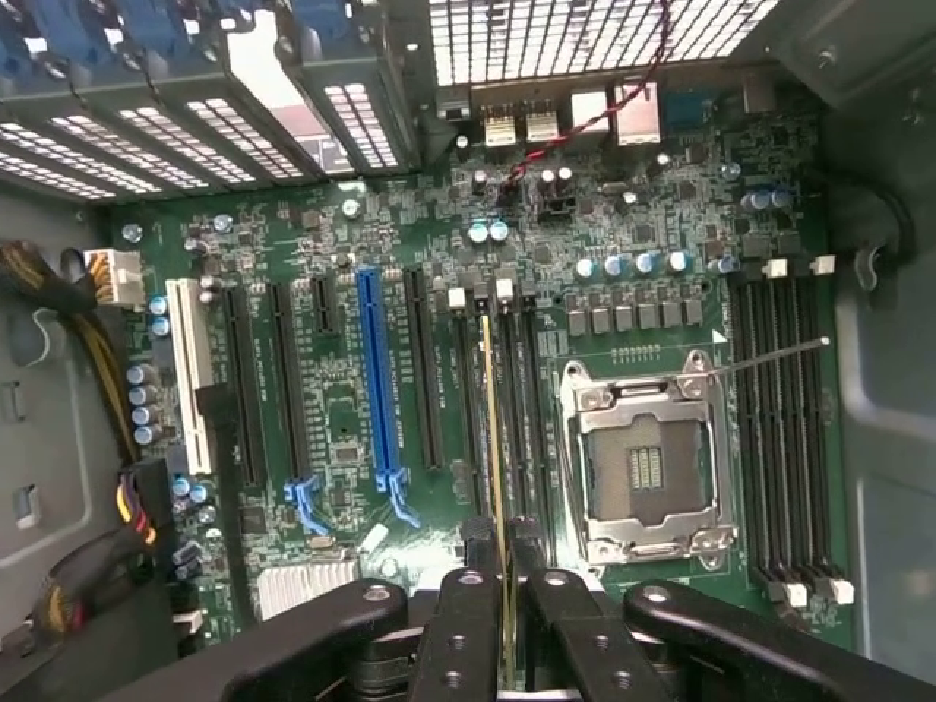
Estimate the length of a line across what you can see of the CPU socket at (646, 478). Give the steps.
True size ~ 8.3 cm
Edges: (638, 378), (654, 559)
Size in the image = sqrt((654 - 638)**2 + (559 - 378)**2) = 182 px
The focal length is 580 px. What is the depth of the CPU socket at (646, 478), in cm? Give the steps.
Distance from the camera = focal length * true size / size in the image = 580 * 8.3 / 182 = 26.5 cm
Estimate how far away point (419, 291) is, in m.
0.253
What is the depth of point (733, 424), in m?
0.263
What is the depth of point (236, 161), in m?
0.221
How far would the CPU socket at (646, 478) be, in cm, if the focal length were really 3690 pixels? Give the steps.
Distance from the camera = focal length * true size / size in the image = 3690 * 8.3 / 182 = 168.3 cm
